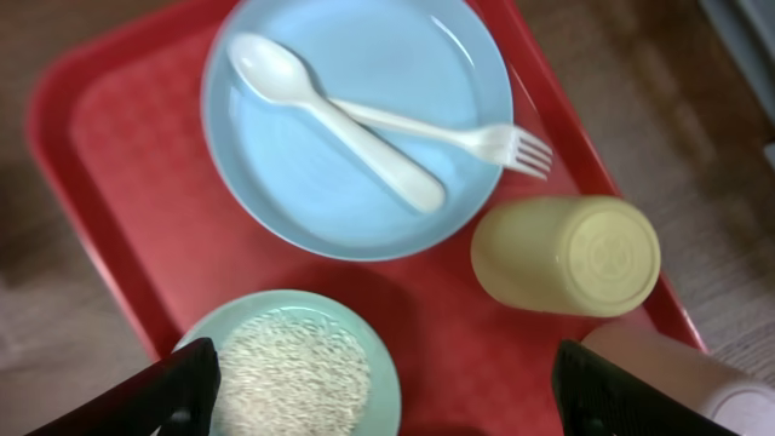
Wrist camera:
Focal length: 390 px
Which direction, left or right as seen in the image, should the yellow cup located at (563, 257) be nudged to get it closer to the rice grains?
left
Imagine showing someone this image flipped left-to-right; which object would they see farther left, the yellow cup located at (563, 257) or the rice grains?
the yellow cup
If you cropped rows off the top of the photo one at a time, which of the yellow cup located at (563, 257) or the rice grains would disappear first?
the yellow cup
If a loop walks image rows from top to bottom, which of the rice grains or the yellow cup located at (563, 257) does it hit last?
the rice grains
